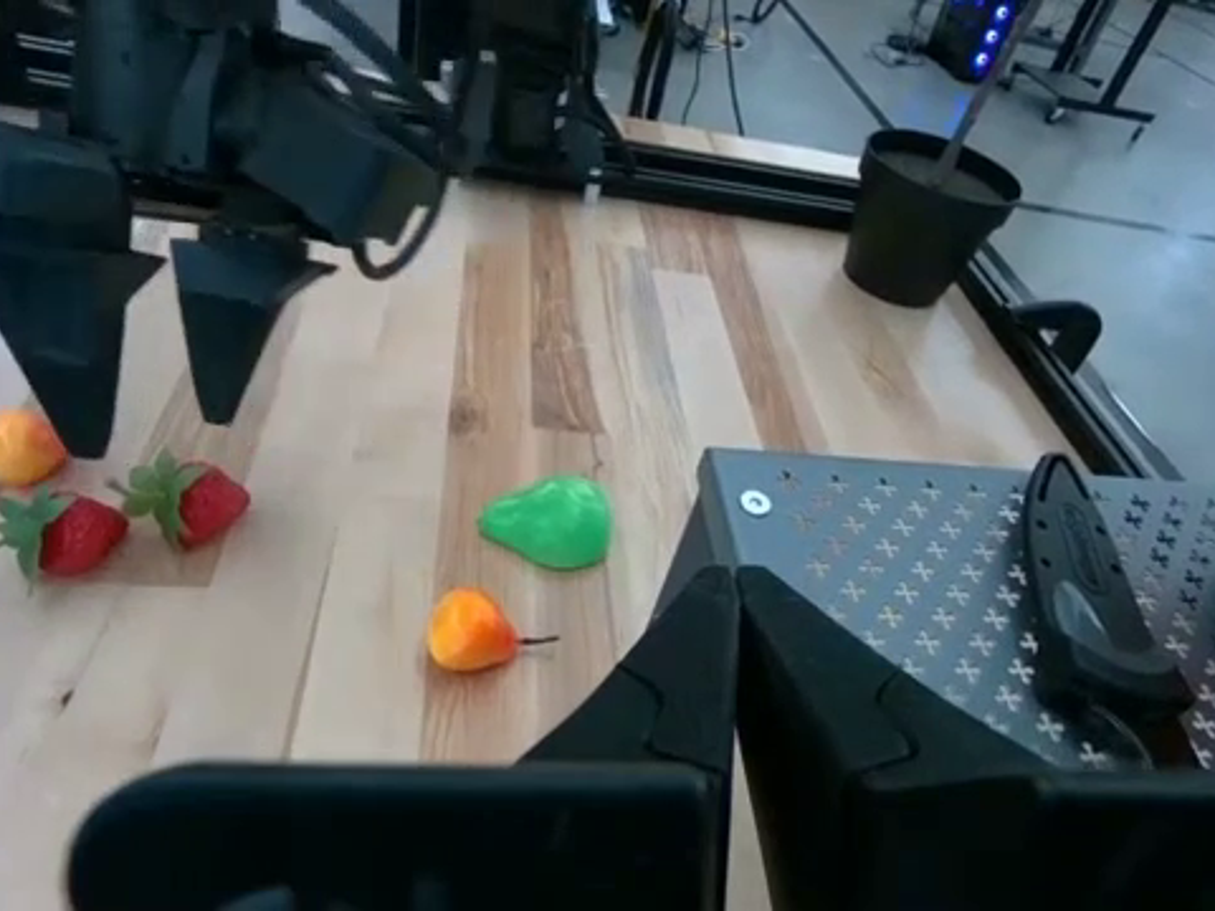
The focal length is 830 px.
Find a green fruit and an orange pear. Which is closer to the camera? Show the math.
Green fruit: pixel (548, 522), depth ≈ 37.4 cm
Orange pear: pixel (469, 628), depth ≈ 31.4 cm
Depths: 31.4 < 37.4
Closer to the camera: orange pear
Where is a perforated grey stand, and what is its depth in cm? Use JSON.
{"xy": [909, 547], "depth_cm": 23.5}
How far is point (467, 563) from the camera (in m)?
0.367
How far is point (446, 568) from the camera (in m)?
0.362
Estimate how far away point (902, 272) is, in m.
0.617
